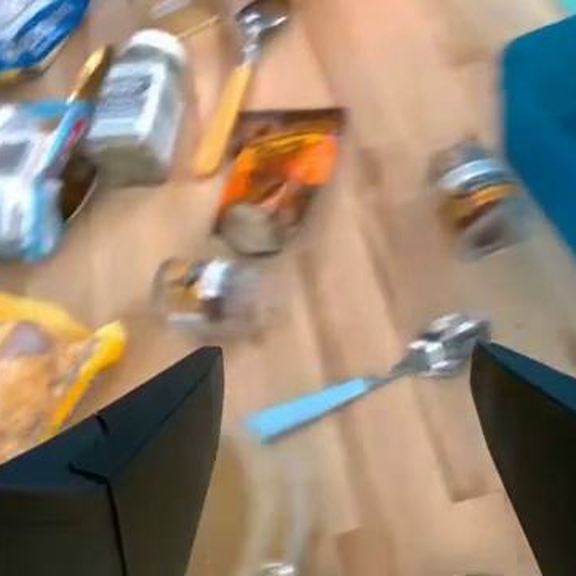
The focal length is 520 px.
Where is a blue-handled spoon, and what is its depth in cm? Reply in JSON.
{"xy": [437, 354], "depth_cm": 26.2}
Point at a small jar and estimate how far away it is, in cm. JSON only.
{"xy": [143, 95], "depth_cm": 34.4}
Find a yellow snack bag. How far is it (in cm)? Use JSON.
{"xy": [0, 362], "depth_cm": 26.8}
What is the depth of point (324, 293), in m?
0.301
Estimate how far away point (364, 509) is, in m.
0.246
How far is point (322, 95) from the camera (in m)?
0.372
